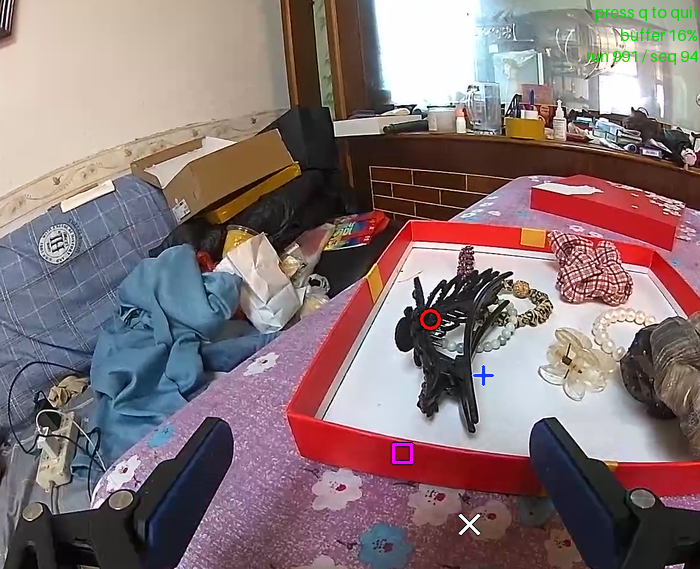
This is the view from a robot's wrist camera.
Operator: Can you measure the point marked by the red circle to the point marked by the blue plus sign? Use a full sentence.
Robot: As the crow flies, the point marked by the red circle to the point marked by the blue plus sign is 45 mm.
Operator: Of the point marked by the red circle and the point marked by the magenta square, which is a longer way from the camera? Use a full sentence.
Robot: Of the point marked by the red circle and the point marked by the magenta square, the more remote from the camera is the point marked by the red circle.
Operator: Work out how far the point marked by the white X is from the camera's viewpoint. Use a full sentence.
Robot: The point marked by the white X has a depth from the camera of 117 mm.
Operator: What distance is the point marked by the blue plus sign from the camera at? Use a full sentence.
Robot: From the viewpoint of this photo, the point marked by the blue plus sign is 190 mm away.
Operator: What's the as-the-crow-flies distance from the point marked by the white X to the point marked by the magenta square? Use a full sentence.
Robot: The segment joining the point marked by the white X and the point marked by the magenta square has a length of 43 mm.
